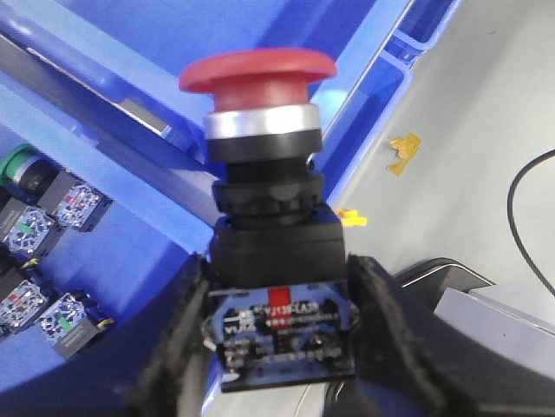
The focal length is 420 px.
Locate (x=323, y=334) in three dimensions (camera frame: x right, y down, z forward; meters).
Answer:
(0.011, 0.037, 0.107)

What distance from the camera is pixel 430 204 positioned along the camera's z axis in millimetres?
1157

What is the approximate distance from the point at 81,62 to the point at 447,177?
43.45 inches

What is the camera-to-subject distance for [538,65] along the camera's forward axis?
123.6 cm

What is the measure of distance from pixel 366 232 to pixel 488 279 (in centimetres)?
32.4

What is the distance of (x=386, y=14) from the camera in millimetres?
226

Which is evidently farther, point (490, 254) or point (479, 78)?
point (479, 78)

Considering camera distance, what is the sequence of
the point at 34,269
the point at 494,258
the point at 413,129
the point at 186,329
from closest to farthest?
1. the point at 186,329
2. the point at 34,269
3. the point at 494,258
4. the point at 413,129

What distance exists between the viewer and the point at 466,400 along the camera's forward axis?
0.058m

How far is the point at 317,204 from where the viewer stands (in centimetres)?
10.8

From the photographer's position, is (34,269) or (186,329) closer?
(186,329)

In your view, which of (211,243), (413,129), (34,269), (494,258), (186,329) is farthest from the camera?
(413,129)

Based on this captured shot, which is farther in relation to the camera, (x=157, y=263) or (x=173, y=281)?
(x=157, y=263)

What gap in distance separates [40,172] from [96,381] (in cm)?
31.1

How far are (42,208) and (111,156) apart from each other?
5.88 inches

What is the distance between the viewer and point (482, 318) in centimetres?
75.1

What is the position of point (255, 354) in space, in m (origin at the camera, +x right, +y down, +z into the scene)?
(-0.006, 0.041, 0.107)

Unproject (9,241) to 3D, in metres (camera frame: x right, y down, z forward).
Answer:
(-0.201, 0.039, 0.321)

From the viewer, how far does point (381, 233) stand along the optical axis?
1.145 m

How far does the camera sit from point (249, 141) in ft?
0.323

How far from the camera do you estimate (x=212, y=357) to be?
130 mm

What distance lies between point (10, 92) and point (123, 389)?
0.197m

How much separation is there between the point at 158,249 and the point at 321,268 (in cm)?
27.4
